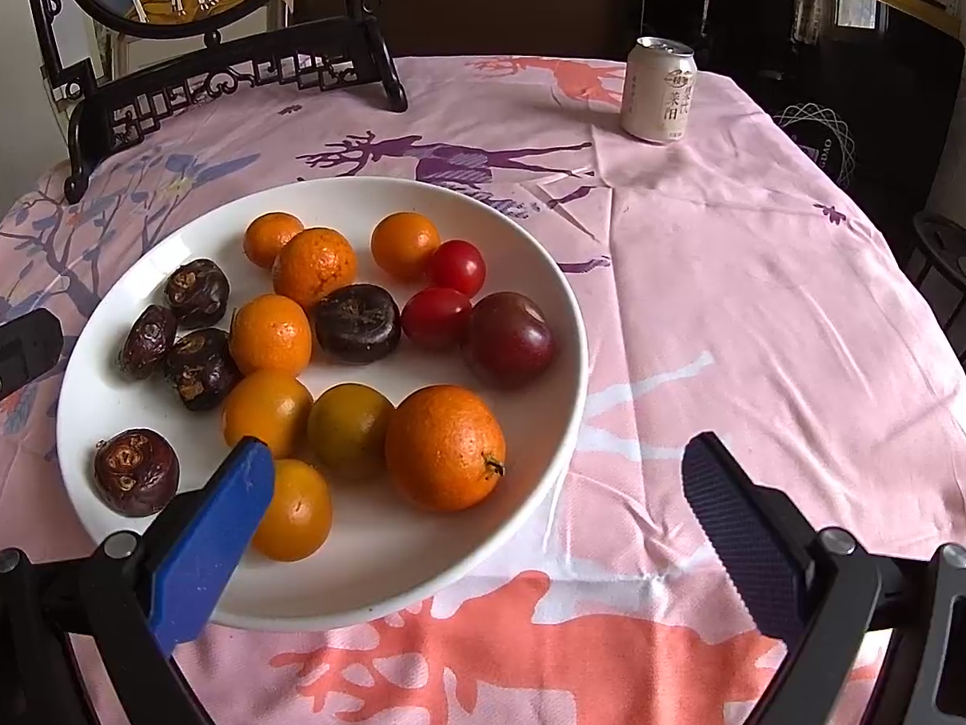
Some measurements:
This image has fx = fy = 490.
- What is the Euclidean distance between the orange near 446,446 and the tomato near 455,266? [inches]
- roughly 4.2in
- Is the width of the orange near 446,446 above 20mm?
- yes
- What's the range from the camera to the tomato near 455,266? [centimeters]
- roughly 23.8cm
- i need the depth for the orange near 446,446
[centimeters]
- roughly 15.3cm
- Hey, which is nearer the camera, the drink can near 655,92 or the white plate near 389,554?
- the white plate
